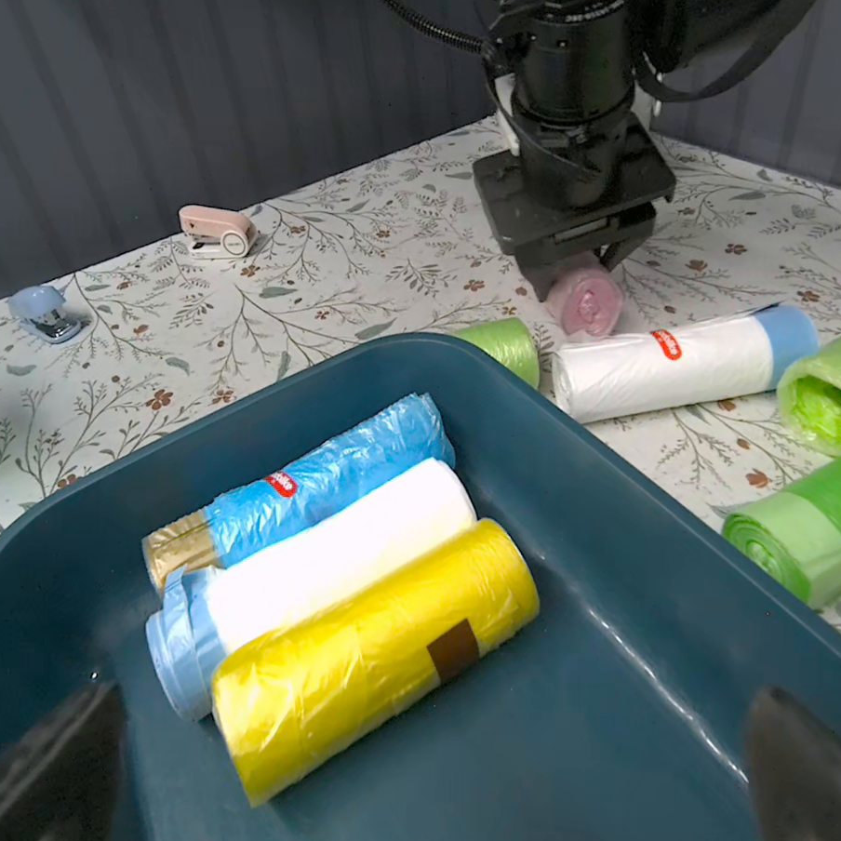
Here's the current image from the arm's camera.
[INFO] the yellow roll at pixel <332, 674> overall length: 13 cm
[INFO] more distant: the yellow roll at pixel <332, 674> or the white roll at pixel <624, 375>: the white roll
[INFO] spatial distance the white roll at pixel <624, 375> to the yellow roll at pixel <332, 674>: 22 cm
